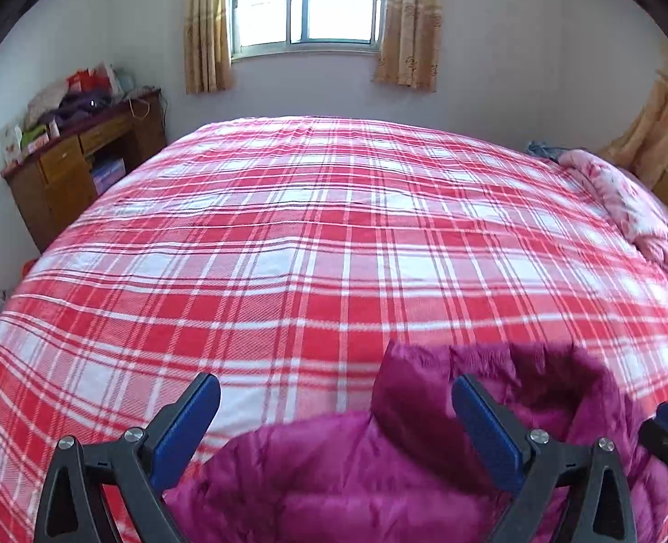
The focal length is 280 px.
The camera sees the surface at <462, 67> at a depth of 1.316 metres.
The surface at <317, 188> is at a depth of 0.482 metres.
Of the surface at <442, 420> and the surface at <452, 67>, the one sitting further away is the surface at <452, 67>.
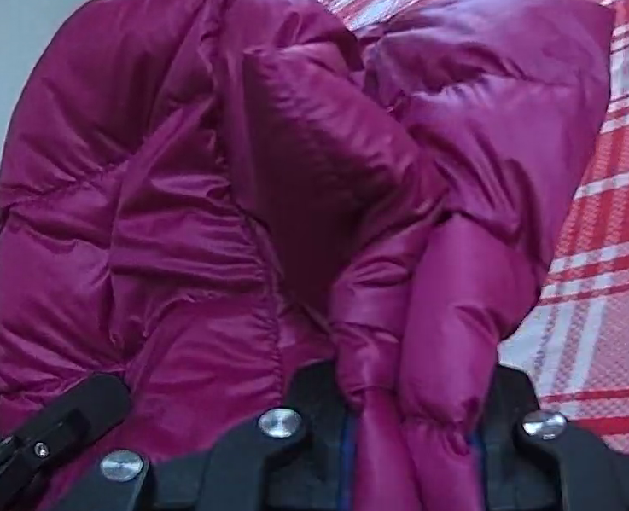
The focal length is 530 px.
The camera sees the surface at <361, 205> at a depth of 0.124 metres.
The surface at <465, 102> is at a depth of 0.127 metres.
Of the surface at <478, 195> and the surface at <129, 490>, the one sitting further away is the surface at <478, 195>.
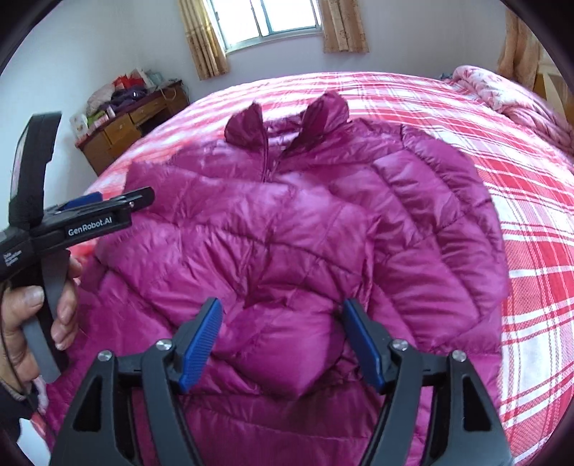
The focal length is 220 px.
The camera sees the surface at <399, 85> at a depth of 0.550 metres.
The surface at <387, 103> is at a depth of 0.403 metres.
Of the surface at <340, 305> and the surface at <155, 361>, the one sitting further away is the surface at <340, 305>.
